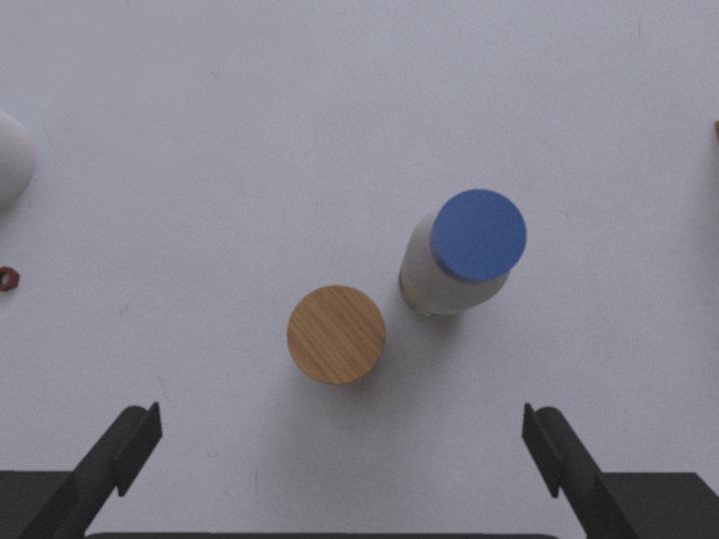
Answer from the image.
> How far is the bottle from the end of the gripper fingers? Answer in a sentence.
I'd put it at 0.069 meters.
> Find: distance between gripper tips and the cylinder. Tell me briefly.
roughly 0.110 meters
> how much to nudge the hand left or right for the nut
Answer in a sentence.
That's 0.200 meters to the left.
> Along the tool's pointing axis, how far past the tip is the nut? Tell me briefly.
Something like 0.175 meters.
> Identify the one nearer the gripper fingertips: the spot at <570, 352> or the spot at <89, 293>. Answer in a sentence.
The spot at <570, 352> is the nearer one.
